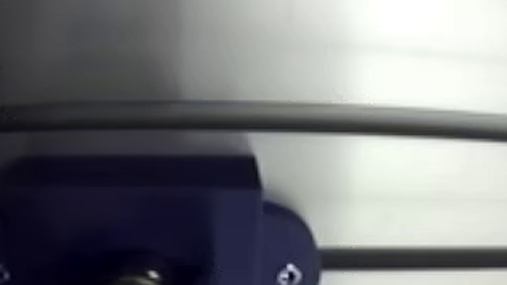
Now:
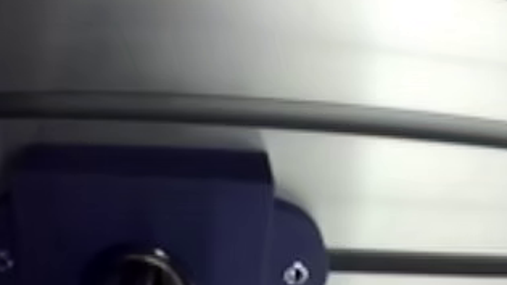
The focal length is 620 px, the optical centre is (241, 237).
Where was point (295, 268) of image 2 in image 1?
[288, 270]
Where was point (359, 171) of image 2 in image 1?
[348, 170]
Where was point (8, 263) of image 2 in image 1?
[5, 275]
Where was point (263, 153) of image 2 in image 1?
[251, 157]
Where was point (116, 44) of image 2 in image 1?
[103, 54]
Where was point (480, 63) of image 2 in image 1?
[465, 57]
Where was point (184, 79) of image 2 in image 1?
[171, 86]
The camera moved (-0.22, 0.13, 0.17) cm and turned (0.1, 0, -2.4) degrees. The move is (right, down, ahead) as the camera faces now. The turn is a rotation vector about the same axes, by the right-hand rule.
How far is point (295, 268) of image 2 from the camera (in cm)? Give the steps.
Match in image 1: (288, 270)
Lens distortion: small
With the camera's turn undone = (288, 270) rotated by (-0.1, 0, 2.4) degrees = (287, 273)
Shift in x = 287 − 295 = -8 px, too small to triangulate
Depth ≈ 19.9 cm
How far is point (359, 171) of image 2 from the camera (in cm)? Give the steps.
Match in image 1: (348, 170)
Lens distortion: small
With the camera's turn undone = (348, 170) rotated by (-0.1, 0, 2.4) degrees = (351, 176)
Shift in x = 351 − 359 = -8 px, too small to triangulate
Depth ≈ 19.4 cm
